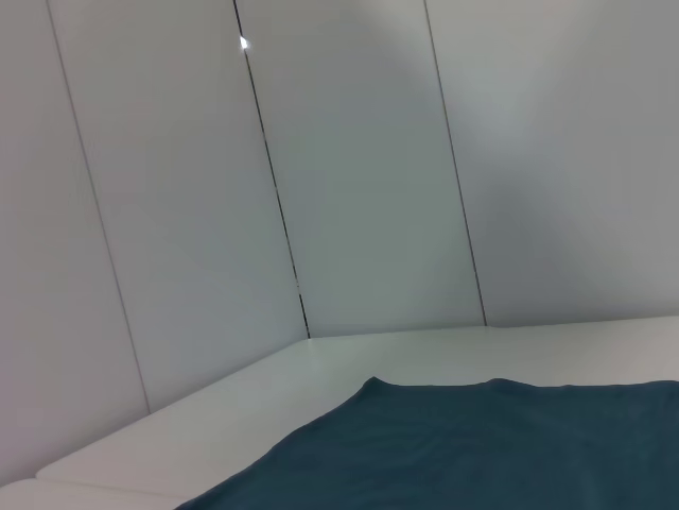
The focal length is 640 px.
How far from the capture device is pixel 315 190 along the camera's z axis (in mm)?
1220

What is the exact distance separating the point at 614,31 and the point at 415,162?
1.161 feet

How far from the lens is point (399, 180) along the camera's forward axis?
110.8 centimetres

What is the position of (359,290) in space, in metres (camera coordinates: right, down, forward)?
(0.026, 0.062, 1.215)

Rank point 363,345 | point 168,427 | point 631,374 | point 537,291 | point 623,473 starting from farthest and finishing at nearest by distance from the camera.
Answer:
1. point 363,345
2. point 537,291
3. point 168,427
4. point 631,374
5. point 623,473

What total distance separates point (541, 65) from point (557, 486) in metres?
0.628

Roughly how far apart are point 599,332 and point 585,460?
40.8 cm

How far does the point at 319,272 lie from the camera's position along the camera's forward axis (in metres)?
1.263

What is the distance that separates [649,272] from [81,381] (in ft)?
2.689

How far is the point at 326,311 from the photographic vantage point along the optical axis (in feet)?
4.185

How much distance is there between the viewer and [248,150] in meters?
1.232

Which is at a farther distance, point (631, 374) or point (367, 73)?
point (367, 73)

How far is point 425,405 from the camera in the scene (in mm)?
750

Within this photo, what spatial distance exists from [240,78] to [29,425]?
0.708 m

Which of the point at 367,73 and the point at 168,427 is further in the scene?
the point at 367,73

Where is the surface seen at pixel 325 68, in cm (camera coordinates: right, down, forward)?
(-3.6, -33.5, 114.2)

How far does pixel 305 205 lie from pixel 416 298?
286 millimetres

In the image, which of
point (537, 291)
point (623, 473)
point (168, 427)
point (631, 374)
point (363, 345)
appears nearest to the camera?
point (623, 473)

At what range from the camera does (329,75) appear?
114.1cm

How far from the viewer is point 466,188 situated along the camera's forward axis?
103.9 centimetres

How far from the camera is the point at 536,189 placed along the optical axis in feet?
3.198

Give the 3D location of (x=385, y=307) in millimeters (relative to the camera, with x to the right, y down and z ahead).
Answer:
(74, 92, 1189)
